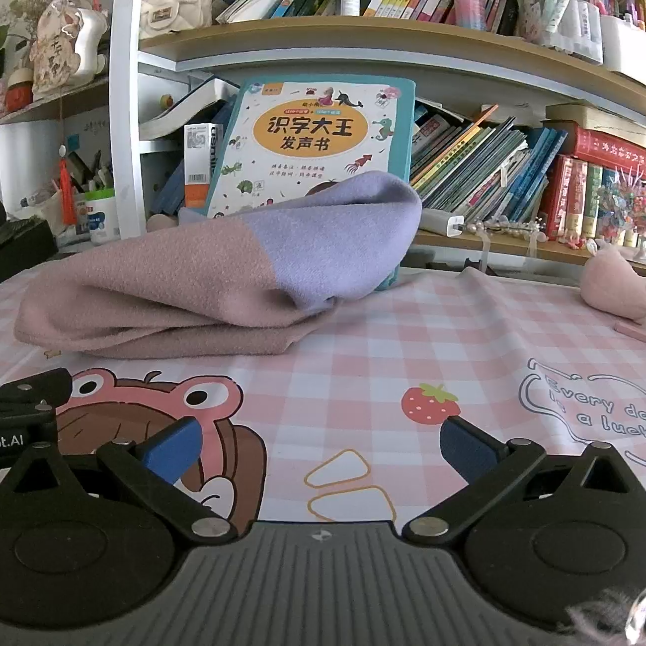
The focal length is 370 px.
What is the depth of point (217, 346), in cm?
26.3
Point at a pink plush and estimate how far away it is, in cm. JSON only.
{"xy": [611, 288], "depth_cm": 33.6}
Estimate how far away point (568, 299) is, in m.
0.387
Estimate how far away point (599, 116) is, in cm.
38.3
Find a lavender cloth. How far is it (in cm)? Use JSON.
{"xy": [244, 283], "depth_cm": 22.6}
